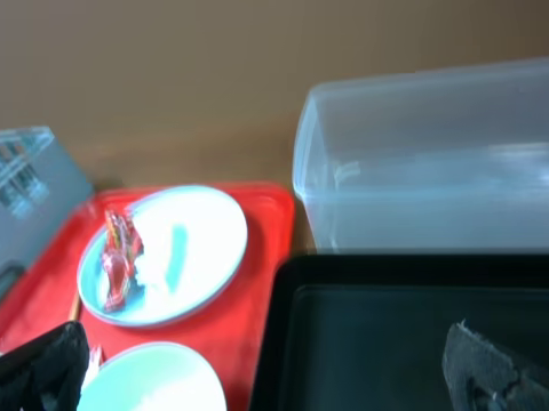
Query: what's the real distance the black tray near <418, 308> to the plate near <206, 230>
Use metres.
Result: 0.231
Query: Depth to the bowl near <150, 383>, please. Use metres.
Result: 0.266
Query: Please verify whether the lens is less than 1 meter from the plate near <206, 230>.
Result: yes
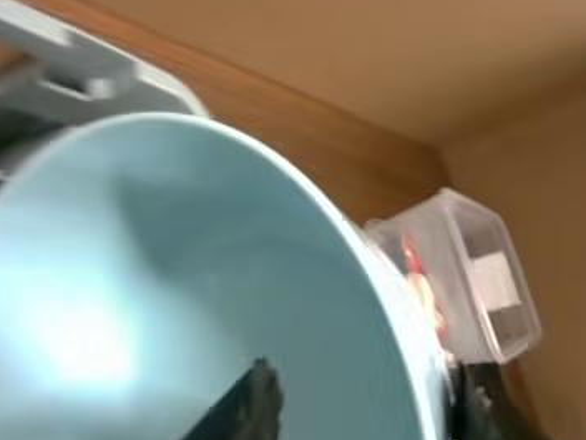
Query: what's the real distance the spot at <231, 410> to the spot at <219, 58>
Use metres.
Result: 0.425
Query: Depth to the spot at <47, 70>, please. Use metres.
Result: 0.193
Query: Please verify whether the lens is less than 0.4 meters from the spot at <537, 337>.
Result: no
